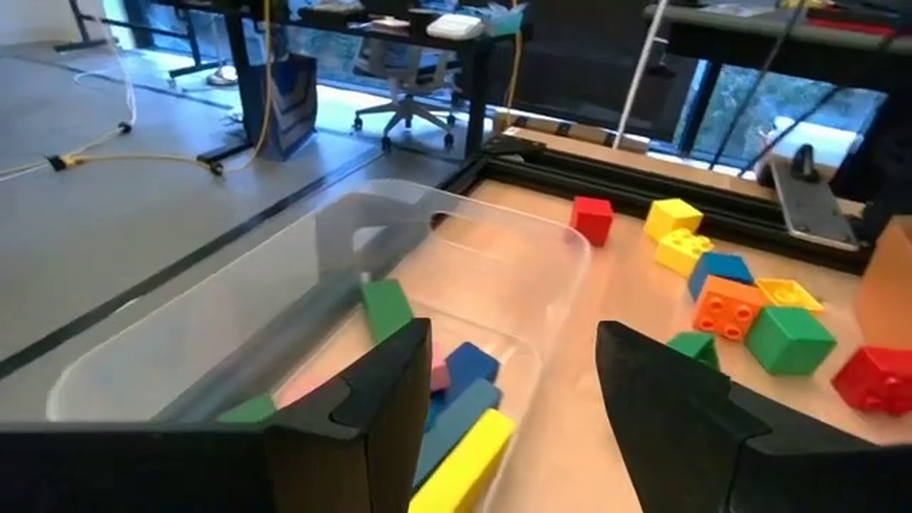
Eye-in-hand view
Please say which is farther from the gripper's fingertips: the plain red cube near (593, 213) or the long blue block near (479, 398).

plain red cube

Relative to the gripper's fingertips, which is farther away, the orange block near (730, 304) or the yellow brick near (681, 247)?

yellow brick

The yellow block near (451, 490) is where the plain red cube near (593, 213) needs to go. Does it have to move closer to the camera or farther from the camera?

closer

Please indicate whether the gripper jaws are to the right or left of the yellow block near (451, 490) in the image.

right

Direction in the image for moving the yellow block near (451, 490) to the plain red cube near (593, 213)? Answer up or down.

up

